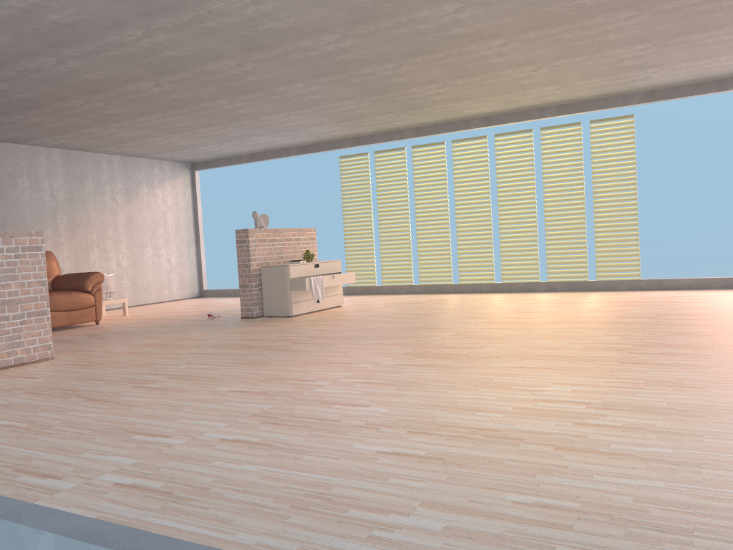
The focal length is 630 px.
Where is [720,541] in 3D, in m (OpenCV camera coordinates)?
(0.88, 0.66, 1.57)

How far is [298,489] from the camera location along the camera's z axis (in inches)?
81.7

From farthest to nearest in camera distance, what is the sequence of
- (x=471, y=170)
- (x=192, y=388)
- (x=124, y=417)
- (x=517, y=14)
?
(x=471, y=170), (x=517, y=14), (x=192, y=388), (x=124, y=417)

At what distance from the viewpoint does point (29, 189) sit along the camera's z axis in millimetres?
8937

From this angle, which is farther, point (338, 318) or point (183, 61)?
point (338, 318)

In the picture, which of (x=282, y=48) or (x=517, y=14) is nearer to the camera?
(x=517, y=14)

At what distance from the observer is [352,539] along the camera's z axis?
170 centimetres

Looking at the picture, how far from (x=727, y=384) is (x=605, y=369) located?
2.14ft

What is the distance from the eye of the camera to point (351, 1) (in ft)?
14.4

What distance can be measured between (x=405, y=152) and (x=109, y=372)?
6188 mm

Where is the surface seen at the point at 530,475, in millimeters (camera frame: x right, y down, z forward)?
(536, 655, 2072)

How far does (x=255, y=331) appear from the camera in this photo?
622 centimetres

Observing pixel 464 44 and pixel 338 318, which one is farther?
pixel 338 318

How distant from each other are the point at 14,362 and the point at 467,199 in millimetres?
6176

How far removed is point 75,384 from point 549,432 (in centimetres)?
305

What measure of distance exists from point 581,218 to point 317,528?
24.2 feet

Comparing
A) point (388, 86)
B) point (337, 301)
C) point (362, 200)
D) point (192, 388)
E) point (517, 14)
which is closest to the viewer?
point (192, 388)

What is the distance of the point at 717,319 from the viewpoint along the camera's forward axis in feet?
17.1

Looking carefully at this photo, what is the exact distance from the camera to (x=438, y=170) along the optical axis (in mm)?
9309

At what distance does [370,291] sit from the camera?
9988 mm

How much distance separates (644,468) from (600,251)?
21.8 ft

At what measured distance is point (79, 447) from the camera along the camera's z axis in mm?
2698

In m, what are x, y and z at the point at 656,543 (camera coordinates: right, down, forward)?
(0.72, 0.67, 1.58)
